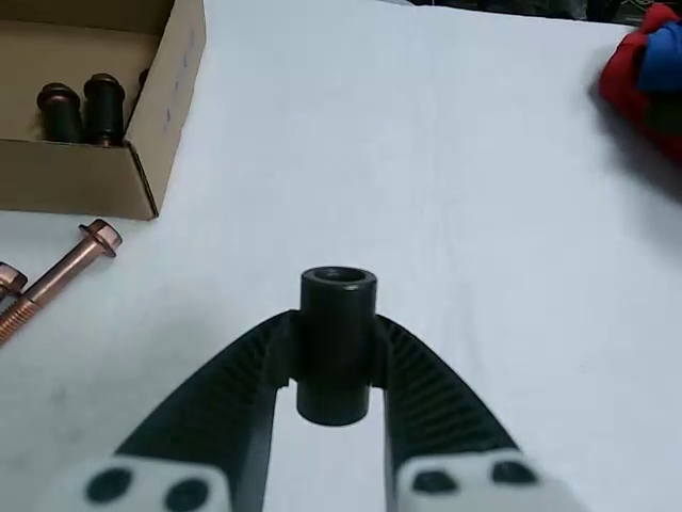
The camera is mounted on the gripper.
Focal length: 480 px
camera distance point (x=282, y=236) minus the upright black sleeve at (x=337, y=342) ... 13.6 centimeters.
point (x=102, y=488)–the box at (x=160, y=129) distance ... 20.3 centimeters.
depth to the box at (x=160, y=129) ... 23.9 centimeters.
point (x=16, y=290) camera depth ... 21.3 centimeters.
closest to lens, point (x=486, y=466) or point (x=270, y=394) ... Point (x=486, y=466).
